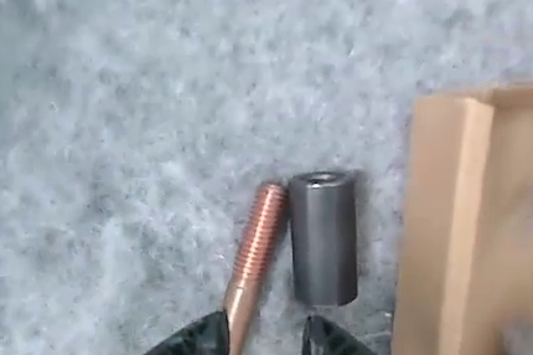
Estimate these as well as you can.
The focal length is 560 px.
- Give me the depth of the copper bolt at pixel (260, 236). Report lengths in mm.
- 154 mm
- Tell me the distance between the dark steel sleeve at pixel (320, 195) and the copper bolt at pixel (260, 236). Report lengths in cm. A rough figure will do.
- 2 cm
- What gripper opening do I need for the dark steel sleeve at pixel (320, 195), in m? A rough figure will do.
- 0.02 m
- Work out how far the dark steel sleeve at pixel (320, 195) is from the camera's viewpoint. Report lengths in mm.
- 146 mm
